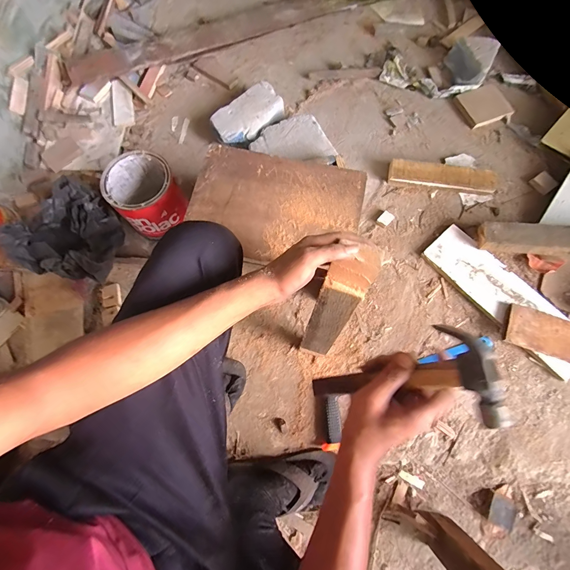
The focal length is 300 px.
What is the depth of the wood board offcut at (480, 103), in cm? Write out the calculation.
Endpoints: (460, 114), (505, 97)
Real size ≈ 13.8 cm
Size in pixels = √((505 - 460)² + (114 - 97)²) = 48 px
Depth = focal length × real size / size in pixels = 300 × 13.8 / 48 = 86.2 cm
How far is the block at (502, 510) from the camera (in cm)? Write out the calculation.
Endpoints: (506, 496), (497, 527)
Real size ≈ 6.6 cm
Size in pixels = √((506 - 497)² + (527 - 496)²) = 32 px
Depth = focal length × real size / size in pixels = 300 × 6.6 / 32 = 61.9 cm
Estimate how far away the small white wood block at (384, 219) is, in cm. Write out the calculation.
Endpoints: (391, 213), (380, 225)
Real size ≈ 4.3 cm
Size in pixels = √((391 - 380)² + (225 - 213)²) = 16 px
Depth = focal length × real size / size in pixels = 300 × 4.3 / 16 = 80.6 cm
